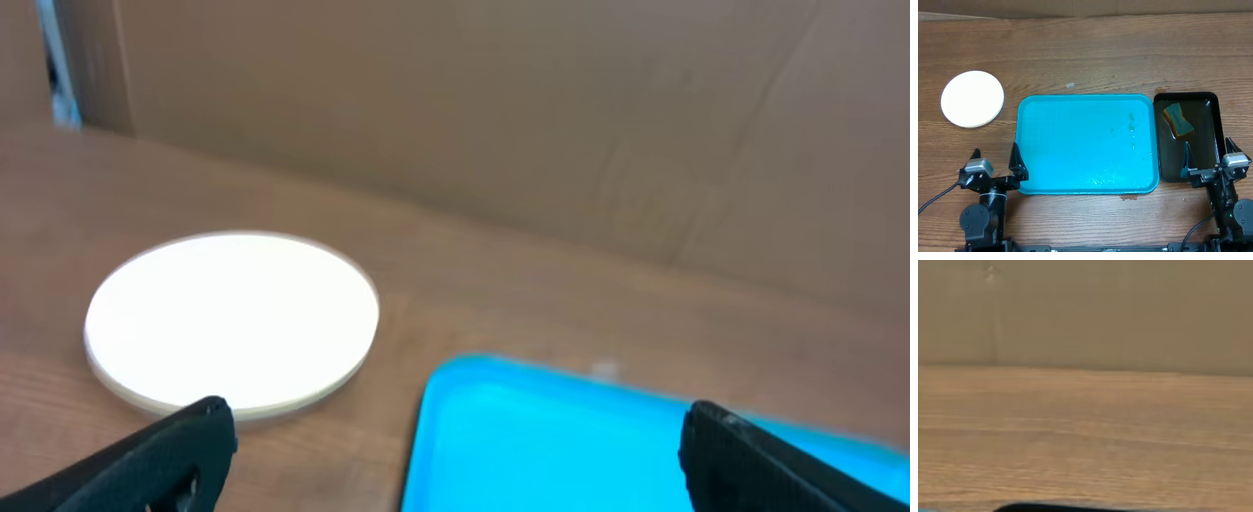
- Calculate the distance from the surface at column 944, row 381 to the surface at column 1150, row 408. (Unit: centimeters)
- 24.8 cm
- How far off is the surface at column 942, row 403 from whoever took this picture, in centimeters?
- 55.8 cm
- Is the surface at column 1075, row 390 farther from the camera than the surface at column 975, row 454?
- yep
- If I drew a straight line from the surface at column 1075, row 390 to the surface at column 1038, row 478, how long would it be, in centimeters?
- 17.0 cm
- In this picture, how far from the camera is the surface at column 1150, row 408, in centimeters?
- 55.0 cm
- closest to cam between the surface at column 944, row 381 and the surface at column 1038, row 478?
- the surface at column 1038, row 478
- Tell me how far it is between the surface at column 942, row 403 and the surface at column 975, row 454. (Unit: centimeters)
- 11.4 cm
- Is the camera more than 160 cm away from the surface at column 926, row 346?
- nope
